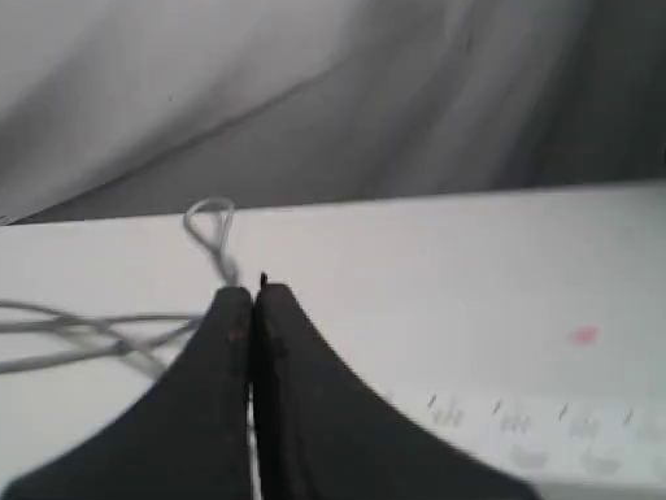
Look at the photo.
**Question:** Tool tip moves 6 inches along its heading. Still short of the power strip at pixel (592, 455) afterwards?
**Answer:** yes

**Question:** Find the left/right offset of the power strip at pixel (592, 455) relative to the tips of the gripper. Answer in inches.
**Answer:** right: 7.6 inches

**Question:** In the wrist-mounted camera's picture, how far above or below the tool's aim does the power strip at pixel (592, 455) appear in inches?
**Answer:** down: 7.8 inches

